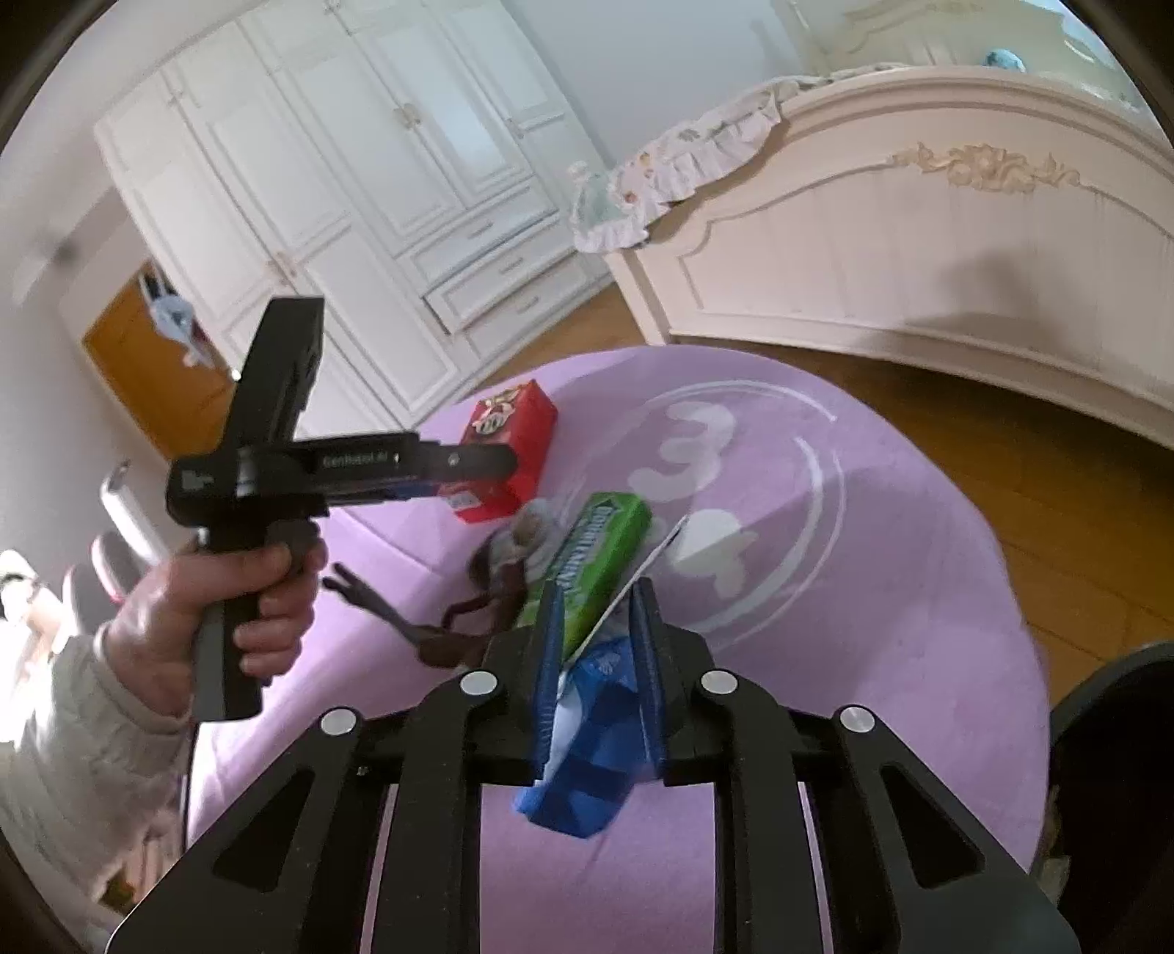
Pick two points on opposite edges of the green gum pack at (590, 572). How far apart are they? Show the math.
Real span ≈ 3.0 cm
Edge pixels: (557, 551), (616, 589)
Apparent span = √((616 − 557)² + (589 − 551)²) = 70 px
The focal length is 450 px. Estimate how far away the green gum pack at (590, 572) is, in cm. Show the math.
Distance from the camera = focal length × real span / apparent span = 450 × 3.0 / 70 = 19.3 cm
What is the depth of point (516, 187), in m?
1.92
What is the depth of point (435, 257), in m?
1.83
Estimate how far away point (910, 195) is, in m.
0.47
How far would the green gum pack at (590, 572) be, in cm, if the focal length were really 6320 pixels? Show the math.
Distance from the camera = focal length × real span / apparent span = 6320 × 3.0 / 70 = 270.9 cm
